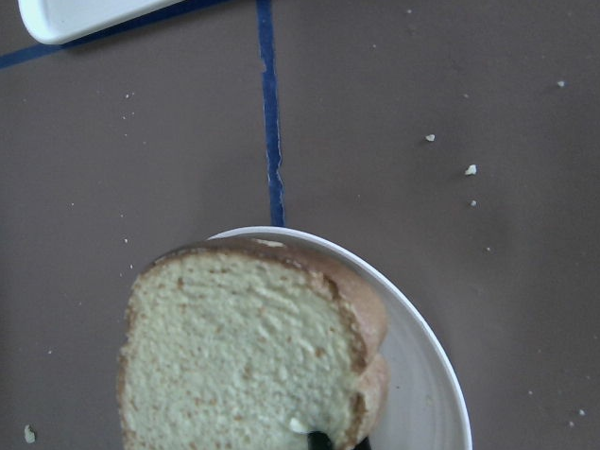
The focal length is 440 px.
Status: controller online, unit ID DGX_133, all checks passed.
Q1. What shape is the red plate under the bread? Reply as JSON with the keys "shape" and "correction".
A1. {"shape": "round", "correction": "The plate is white, not red."}

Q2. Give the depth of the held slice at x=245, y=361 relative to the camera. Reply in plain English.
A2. The held slice at x=245, y=361 appears at a camera distance of 142mm.

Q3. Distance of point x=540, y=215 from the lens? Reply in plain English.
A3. The estimated depth of point x=540, y=215 from the camera is 192mm.

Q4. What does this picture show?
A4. It shows sliced bread above a white plate on a dark brownish surface with blue lines and scattered crumbs.

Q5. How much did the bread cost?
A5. The photo can't show what the bread cost.

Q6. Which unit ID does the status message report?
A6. The unit ID is DGX_133.

